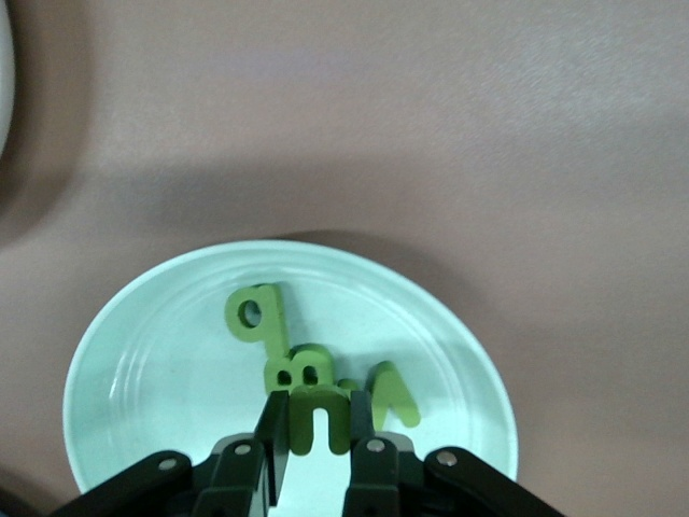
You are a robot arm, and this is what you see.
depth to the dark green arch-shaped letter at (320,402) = 5.9 inches
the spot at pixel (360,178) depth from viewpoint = 6.9 inches
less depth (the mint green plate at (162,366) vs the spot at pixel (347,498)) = the spot at pixel (347,498)
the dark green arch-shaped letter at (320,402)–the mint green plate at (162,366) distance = 3.6 inches
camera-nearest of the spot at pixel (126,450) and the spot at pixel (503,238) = the spot at pixel (503,238)
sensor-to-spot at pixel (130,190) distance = 7.3 inches
